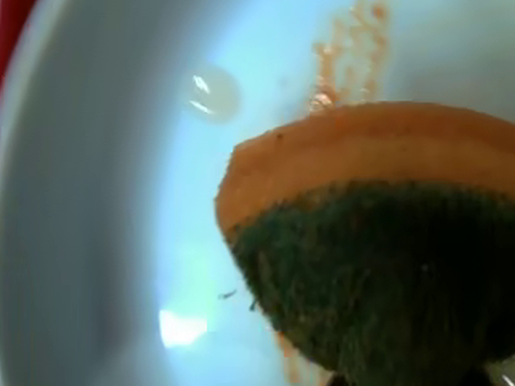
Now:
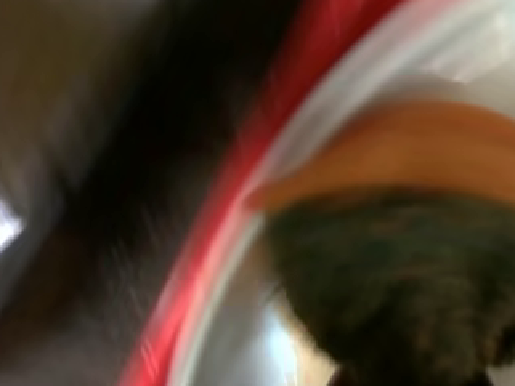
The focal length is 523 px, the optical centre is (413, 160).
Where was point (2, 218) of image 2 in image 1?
out of view
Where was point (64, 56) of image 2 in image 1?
out of view
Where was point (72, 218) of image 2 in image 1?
out of view
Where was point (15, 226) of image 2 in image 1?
out of view
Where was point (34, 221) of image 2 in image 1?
out of view
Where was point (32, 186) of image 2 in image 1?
out of view
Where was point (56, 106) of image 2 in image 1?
out of view
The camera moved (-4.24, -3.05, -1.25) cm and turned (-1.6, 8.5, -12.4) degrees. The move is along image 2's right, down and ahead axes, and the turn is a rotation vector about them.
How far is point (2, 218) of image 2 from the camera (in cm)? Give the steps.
In image 1: out of view, so can't triangulate
Estimated depth ≈ 7.7 cm
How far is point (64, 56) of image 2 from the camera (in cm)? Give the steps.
In image 1: out of view, so can't triangulate
Estimated depth ≈ 7.3 cm
